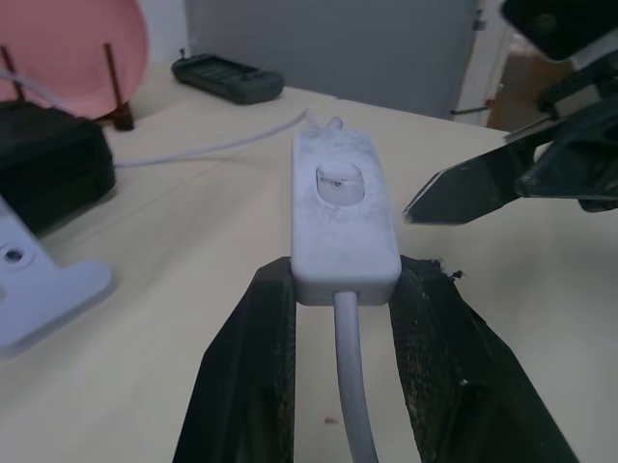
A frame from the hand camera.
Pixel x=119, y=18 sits 17.7 in from the camera.
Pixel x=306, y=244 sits 3.6 in from the camera.
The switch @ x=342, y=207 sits 4.0 in from the camera.
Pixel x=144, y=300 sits 9.6 in from the camera.
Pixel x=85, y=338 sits 8.6 in from the camera.
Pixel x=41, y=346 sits 8.4 in from the camera.
